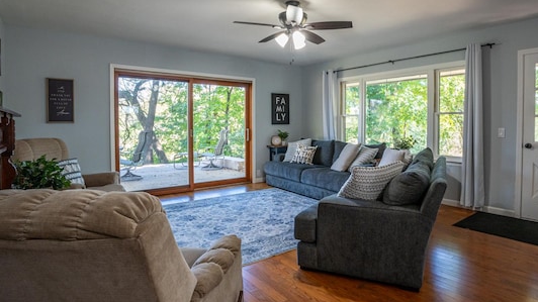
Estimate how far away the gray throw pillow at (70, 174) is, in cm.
306.2
